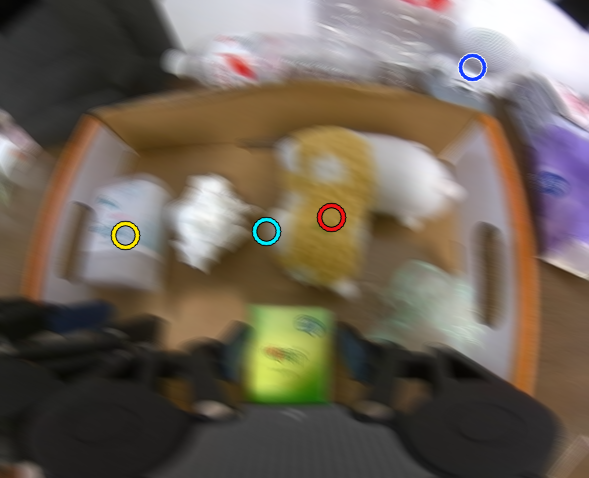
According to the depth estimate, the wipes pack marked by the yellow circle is 16.4 centimetres from the camera.
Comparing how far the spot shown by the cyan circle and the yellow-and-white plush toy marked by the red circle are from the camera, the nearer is the yellow-and-white plush toy marked by the red circle.
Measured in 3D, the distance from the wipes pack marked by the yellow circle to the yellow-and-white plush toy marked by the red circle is 13.9 centimetres.
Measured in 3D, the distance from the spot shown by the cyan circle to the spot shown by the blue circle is 25.9 centimetres.
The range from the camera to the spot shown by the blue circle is 17.2 centimetres.
